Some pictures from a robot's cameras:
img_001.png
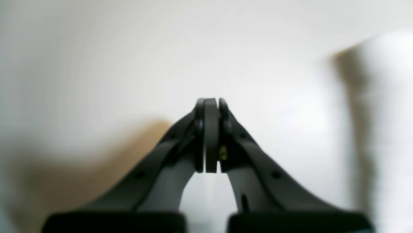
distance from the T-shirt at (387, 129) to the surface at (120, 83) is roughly 27.0cm
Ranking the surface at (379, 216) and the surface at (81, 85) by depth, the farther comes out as the surface at (81, 85).
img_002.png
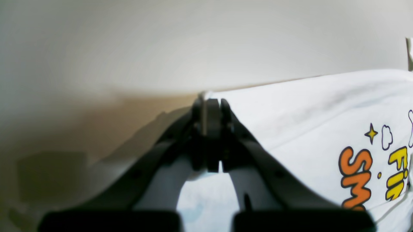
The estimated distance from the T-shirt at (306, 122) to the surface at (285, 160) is 5.2cm.
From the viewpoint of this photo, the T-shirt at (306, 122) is 20.6cm away.
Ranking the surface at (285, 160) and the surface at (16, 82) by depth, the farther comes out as the surface at (285, 160).
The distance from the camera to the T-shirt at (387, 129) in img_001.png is 16.2cm.
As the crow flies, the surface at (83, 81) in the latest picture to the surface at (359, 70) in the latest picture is 32.5cm.
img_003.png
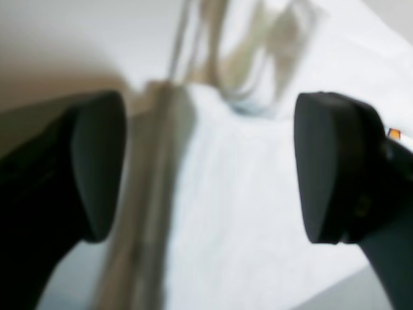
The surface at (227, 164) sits 17.0cm from the camera.
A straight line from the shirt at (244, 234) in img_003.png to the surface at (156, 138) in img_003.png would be 7.7cm long.
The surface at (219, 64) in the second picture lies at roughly 18.2cm from the camera.
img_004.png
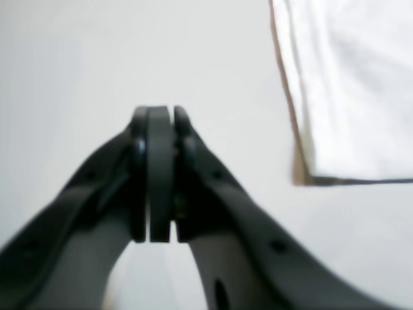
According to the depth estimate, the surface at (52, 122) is 24.1cm from the camera.
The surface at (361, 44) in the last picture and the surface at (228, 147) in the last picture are 9.3cm apart.
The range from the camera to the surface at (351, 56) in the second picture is 23.3cm.
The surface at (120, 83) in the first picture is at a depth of 19.0cm.
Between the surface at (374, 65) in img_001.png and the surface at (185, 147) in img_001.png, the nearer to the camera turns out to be the surface at (185, 147) in img_001.png.
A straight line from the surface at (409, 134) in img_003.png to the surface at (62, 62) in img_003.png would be 32.3cm long.
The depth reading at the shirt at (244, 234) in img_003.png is 18.8cm.
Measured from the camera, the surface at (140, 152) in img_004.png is 9.4cm away.
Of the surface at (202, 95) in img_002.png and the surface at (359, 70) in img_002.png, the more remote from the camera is the surface at (359, 70) in img_002.png.
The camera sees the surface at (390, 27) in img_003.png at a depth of 27.0cm.
